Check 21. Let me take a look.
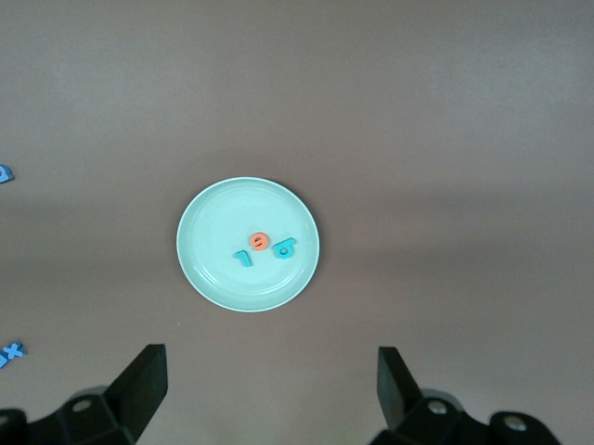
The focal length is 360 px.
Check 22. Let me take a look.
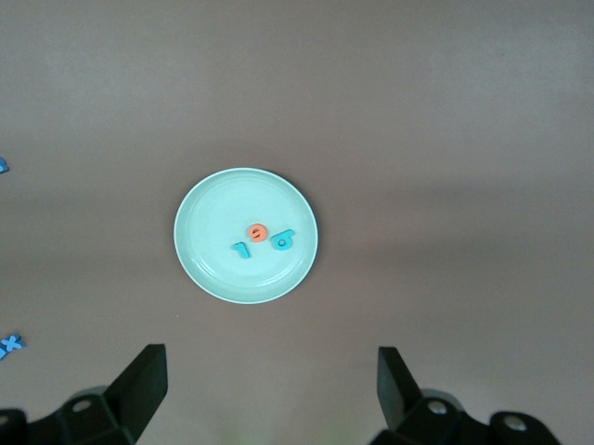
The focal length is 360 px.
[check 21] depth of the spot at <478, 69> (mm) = 469
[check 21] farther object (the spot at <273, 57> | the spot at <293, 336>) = spot at <293, 336>
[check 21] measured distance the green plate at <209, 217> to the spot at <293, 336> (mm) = 232
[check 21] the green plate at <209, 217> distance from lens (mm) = 508
